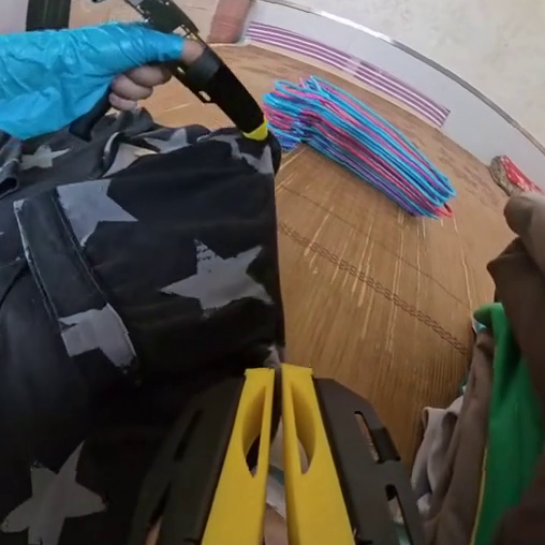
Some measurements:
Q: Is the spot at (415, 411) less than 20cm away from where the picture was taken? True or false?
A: False.
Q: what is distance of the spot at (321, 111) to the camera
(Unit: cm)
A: From where the picture was taken, the spot at (321, 111) is about 52.7cm away.
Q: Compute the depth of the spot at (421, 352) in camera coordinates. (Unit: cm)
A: Measured from the camera, the spot at (421, 352) is 30.4cm away.
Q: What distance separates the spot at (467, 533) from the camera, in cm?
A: In camera coordinates, the spot at (467, 533) has a depth of 10.5cm.
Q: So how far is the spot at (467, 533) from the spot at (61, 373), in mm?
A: The estimated distance from the spot at (61, 373) to the spot at (467, 533) is 276mm.
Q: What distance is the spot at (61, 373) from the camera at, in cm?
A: The spot at (61, 373) has a depth from the camera of 16.1cm.
